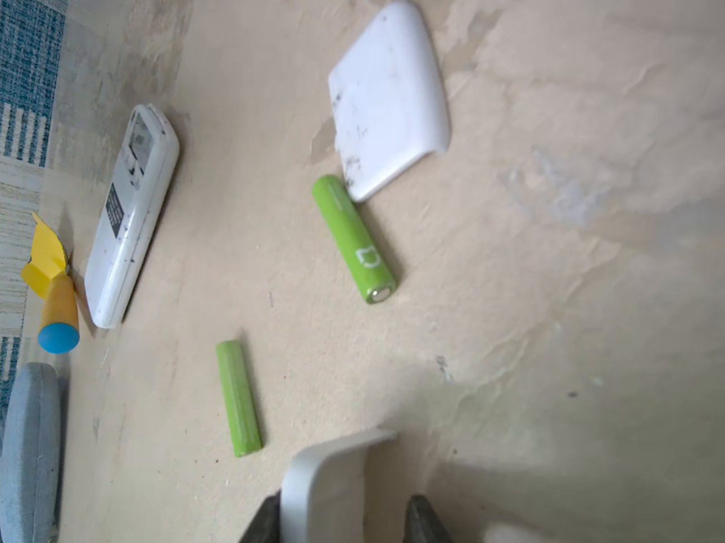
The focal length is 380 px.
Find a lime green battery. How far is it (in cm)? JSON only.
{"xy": [371, 273], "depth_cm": 10.7}
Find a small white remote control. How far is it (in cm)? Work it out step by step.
Pixel: (146, 161)
Endpoints: (93, 321), (162, 114)
Apparent span = sqrt((162 - 93)^2 + (321 - 114)^2) = 218 px
Actual span: about 13.1 cm
Depth = focal length * actual span / apparent span = 380 * 13.1 / 218 = 22.8 cm
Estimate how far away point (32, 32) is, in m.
0.542
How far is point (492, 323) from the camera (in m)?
0.092
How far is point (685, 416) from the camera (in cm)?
6.8
